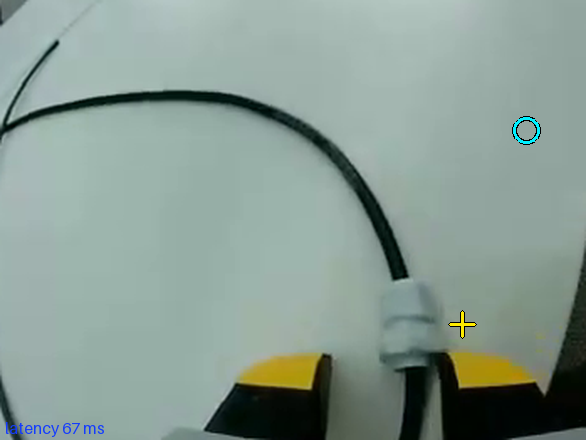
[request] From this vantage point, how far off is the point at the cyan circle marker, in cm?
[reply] About 15.2 centimeters.
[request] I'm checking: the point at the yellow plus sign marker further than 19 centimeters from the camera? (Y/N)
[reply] N.
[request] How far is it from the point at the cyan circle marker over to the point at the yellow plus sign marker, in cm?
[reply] About 11.0 centimeters.
